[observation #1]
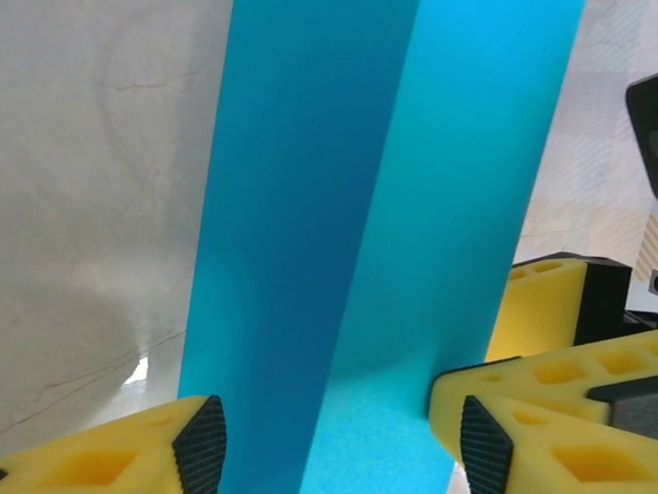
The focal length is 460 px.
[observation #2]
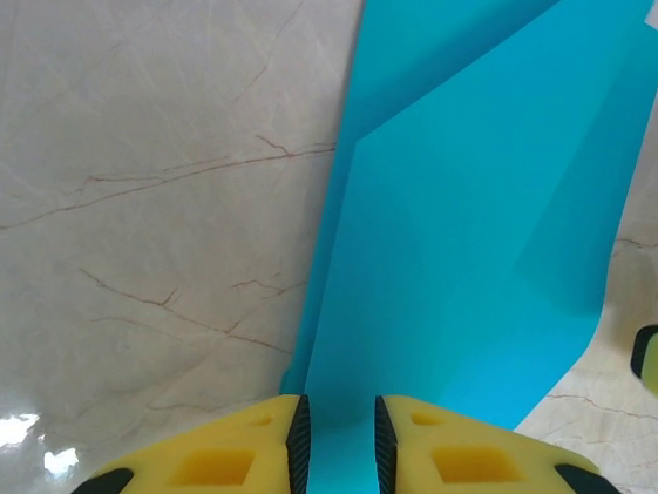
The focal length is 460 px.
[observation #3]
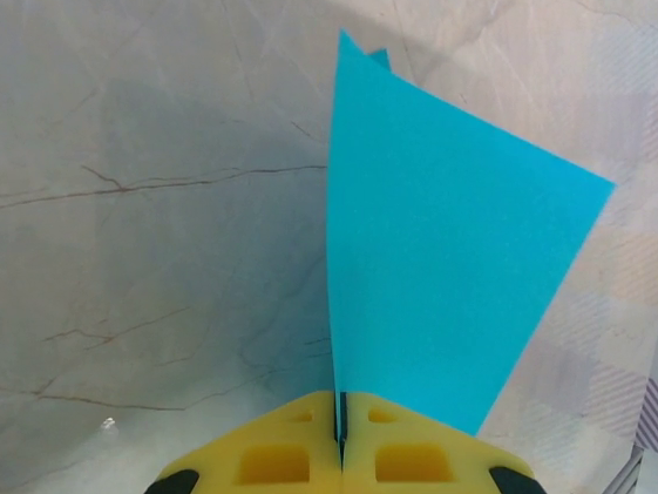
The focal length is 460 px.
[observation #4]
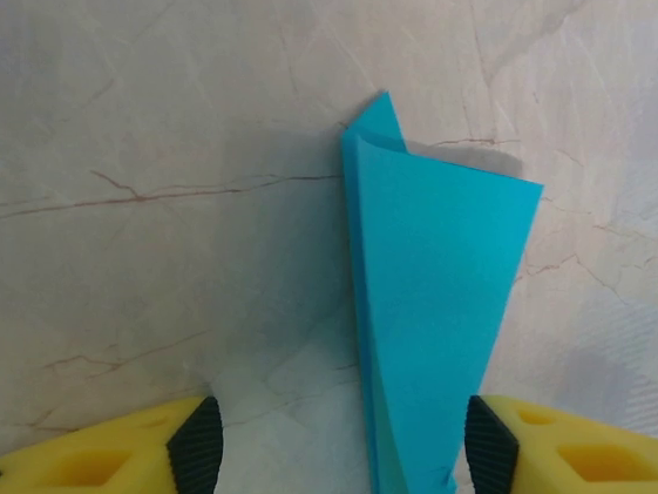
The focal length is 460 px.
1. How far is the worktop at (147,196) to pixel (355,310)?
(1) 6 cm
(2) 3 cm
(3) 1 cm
(1) 6 cm
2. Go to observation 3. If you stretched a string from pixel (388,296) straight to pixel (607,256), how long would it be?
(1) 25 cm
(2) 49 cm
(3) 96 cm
(1) 25 cm
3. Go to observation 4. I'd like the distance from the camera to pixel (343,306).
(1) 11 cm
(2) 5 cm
(1) 11 cm
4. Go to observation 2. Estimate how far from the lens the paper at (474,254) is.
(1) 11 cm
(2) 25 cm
(1) 11 cm
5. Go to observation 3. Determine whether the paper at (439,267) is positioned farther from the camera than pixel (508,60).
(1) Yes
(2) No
(2) No
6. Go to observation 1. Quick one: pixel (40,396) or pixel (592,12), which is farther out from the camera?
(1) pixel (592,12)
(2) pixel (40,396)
(1) pixel (592,12)
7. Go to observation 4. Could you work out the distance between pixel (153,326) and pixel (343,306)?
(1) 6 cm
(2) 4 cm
(2) 4 cm
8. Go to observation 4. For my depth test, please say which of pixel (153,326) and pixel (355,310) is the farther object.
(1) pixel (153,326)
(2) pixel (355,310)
(2) pixel (355,310)
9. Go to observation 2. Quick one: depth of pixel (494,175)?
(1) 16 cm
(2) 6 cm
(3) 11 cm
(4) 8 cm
(3) 11 cm
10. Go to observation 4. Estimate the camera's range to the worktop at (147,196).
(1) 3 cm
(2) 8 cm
(2) 8 cm
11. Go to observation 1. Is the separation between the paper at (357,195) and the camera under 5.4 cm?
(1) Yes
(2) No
(2) No
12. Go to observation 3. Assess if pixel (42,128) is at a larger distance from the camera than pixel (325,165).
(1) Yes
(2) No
(2) No
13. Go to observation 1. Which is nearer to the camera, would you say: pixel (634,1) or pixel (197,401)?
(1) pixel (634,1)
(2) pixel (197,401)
(2) pixel (197,401)
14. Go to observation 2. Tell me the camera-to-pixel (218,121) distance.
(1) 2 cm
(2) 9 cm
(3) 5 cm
(2) 9 cm
